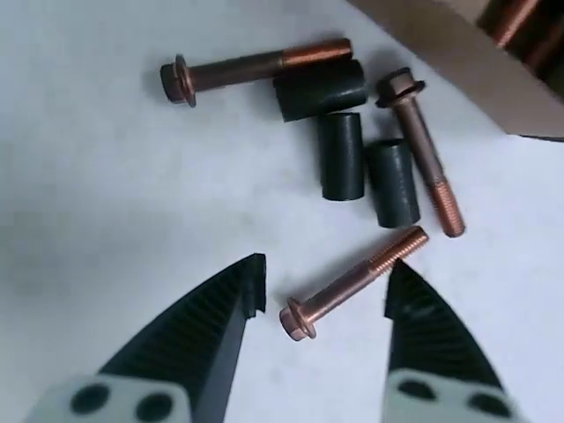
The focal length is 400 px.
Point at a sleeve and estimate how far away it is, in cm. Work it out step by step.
Position in the image: (319, 88)
Edge pixels: (278, 100), (364, 77)
Apparent size = √((364 - 278)² + (100 - 77)²) = 89 px
Real size ≈ 3.3 cm
Depth = focal length × real size / apparent size = 400 × 3.3 / 89 = 14.8 cm
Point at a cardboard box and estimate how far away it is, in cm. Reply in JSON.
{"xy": [458, 48], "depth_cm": 12.7}
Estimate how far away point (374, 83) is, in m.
0.164
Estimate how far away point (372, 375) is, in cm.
19.9
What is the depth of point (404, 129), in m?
0.160
